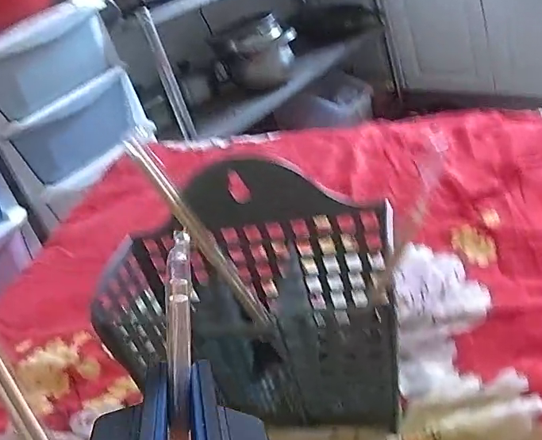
* **foreground pick, the spot at <40, 19> vs the spot at <130, 342>:** spot at <130, 342>
* **distance camera to the spot at <232, 255> (metres):** 0.32
* **range to the black perforated basket at <308, 336> (metres):** 0.25
* **the black perforated basket at <308, 336> → the spot at <432, 53> length (metres):** 1.88
* **the spot at <530, 44> minus the spot at <178, 174> depth (metres):** 0.90
* **farther from lens, the spot at <326, 366> or the spot at <432, 53>:** spot at <432, 53>
